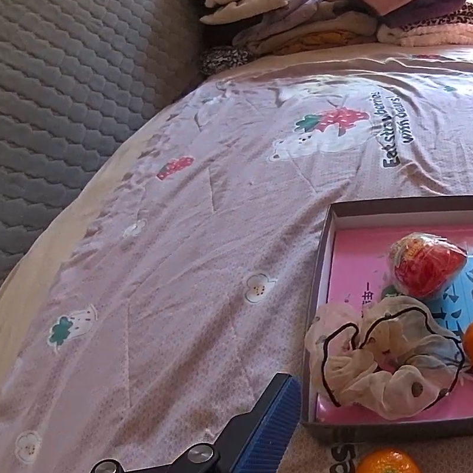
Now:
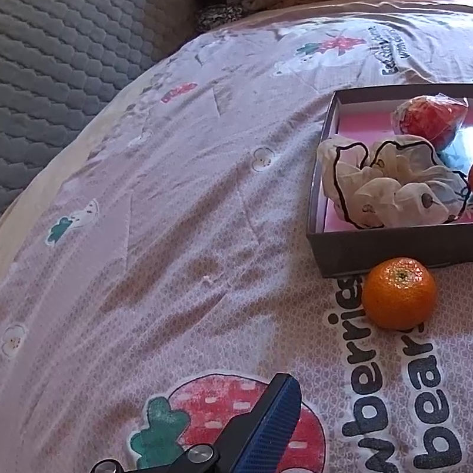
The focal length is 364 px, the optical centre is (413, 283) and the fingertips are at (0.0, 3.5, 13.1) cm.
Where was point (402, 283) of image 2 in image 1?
out of view
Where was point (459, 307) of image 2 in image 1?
out of view
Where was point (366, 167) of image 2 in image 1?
[357, 351]
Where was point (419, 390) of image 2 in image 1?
out of view
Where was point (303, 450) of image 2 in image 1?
out of view
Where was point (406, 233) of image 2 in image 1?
[395, 425]
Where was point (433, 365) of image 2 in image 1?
out of view
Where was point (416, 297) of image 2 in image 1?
out of view
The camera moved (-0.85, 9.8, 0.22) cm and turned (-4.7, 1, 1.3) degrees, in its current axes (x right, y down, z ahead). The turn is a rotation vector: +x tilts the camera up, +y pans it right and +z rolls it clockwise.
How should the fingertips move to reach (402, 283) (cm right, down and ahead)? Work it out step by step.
Match in image 1: out of view, so can't triangulate
Depth by eye: about 19.1 cm
Right of the camera = (x - centre x) * depth / focal length = (402 - 413) * 19.1 / 364 = -0.6 cm
Down from the camera = (y - centre y) * depth / focal length = (283 - 283) * 19.1 / 364 = 0.0 cm
Offset = (right, down, depth) - fingertips = (-0.6, 0.0, 19.1) - (0.0, 3.5, 13.1) = (-0.6, -3.5, 6.0) cm
Would the fingertips close on that exact spot? no
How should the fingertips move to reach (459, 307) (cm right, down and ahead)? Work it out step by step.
Match in image 1: out of view, so can't triangulate
Depth by eye: about 21.1 cm
Right of the camera = (x - centre x) * depth / focal length = (459 - 413) * 21.1 / 364 = 2.7 cm
Down from the camera = (y - centre y) * depth / focal length = (307 - 283) * 21.1 / 364 = 1.4 cm
Offset = (right, down, depth) - fingertips = (2.7, 1.4, 21.1) - (0.0, 3.5, 13.1) = (2.7, -2.1, 8.0) cm
Would the fingertips close on that exact spot? no
